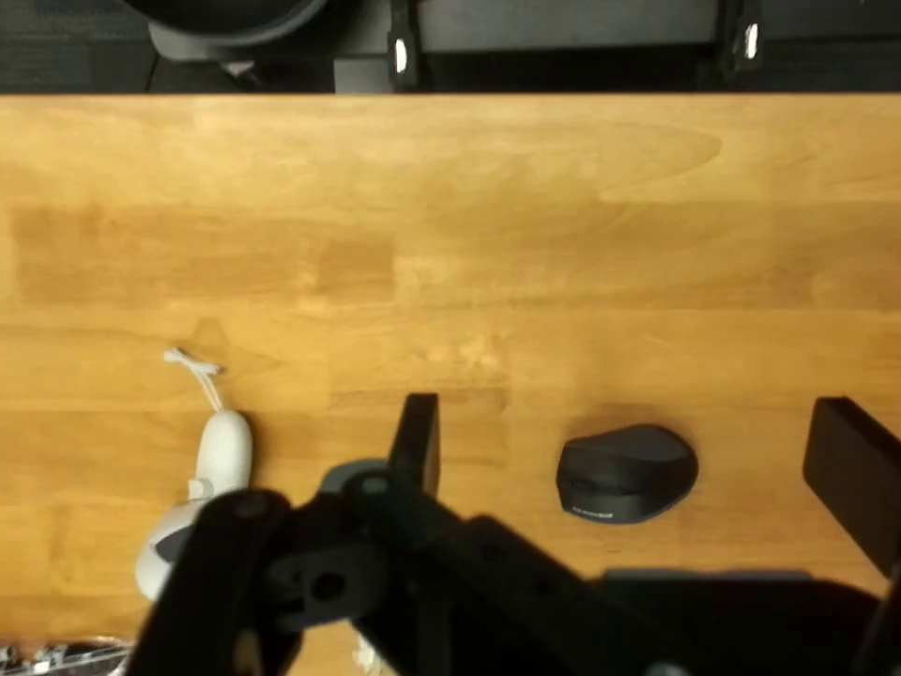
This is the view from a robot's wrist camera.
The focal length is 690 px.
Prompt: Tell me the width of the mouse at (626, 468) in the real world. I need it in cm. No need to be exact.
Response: 7

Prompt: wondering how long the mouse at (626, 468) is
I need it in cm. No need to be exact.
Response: 10

